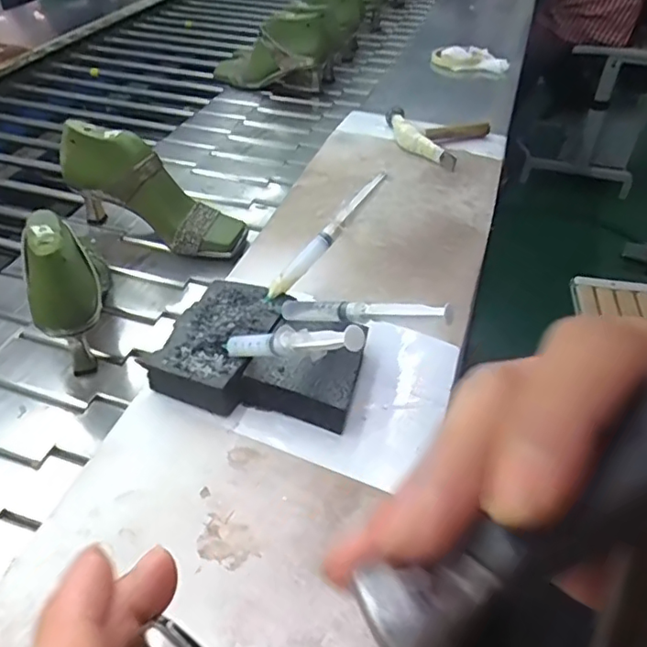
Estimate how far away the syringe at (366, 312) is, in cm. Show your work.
Endpoints: (280, 311), (452, 314)
Actual size: about 13.6 cm
Apparent size = sqrt((452 - 280)^2 + (314 - 311)^2) = 172 px
Focal length: about 580 px
Distance from the camera = focal length * actual size / apparent size = 580 * 13.6 / 172 = 45.9 cm
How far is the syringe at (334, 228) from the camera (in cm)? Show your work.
Endpoints: (386, 175), (267, 300)
Actual size: about 16.1 cm
Apparent size = sqrt((386 - 267)^2 + (300 - 175)^2) = 173 px
Distance from the camera = focal length * actual size / apparent size = 580 * 16.1 / 173 = 54.0 cm
